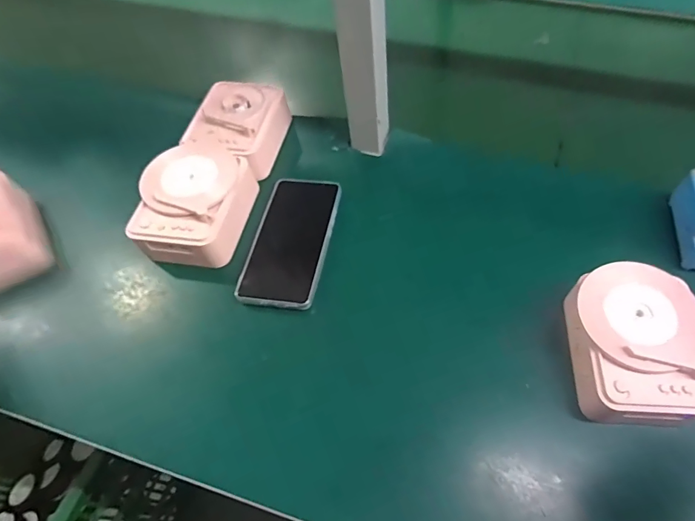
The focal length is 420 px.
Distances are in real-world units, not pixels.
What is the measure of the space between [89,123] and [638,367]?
3.116 ft

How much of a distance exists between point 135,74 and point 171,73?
0.209 feet

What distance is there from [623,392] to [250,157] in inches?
17.34

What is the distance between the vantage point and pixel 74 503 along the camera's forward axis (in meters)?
0.662

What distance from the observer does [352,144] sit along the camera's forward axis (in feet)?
1.756

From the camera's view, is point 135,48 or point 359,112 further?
point 135,48

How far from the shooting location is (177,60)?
894 millimetres

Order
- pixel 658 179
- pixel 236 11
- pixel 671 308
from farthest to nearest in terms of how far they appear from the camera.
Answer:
1. pixel 236 11
2. pixel 658 179
3. pixel 671 308

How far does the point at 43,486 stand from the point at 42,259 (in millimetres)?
835

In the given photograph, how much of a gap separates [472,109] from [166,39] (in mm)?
600

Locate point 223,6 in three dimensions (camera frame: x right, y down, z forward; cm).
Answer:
(-37.7, -79.1, 144.8)

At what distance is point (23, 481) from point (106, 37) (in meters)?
1.020

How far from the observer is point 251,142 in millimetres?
517

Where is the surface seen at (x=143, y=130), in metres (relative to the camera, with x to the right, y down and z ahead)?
(-0.391, -0.248, 0.894)

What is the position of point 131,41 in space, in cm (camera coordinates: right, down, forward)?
(-38.7, -39.6, 85.6)

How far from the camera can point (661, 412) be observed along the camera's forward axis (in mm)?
287

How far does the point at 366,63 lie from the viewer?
0.453m

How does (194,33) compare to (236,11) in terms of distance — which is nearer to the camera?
(194,33)

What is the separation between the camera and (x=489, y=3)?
2.494 feet

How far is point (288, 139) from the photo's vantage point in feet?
1.846

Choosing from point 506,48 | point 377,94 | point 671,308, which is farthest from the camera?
point 506,48

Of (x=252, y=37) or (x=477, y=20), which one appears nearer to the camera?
(x=477, y=20)

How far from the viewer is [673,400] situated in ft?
0.943
